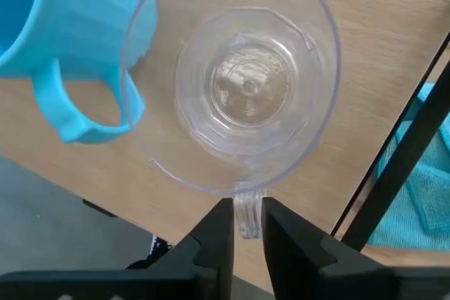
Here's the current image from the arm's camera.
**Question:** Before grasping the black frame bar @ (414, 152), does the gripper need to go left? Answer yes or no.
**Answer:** no

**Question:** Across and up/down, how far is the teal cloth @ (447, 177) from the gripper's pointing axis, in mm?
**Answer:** You'd move 200 mm right and 53 mm down.

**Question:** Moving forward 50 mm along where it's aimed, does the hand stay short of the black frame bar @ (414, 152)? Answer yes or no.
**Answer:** no

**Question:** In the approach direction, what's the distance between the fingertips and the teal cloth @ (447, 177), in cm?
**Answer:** I'd say 14.9 cm.

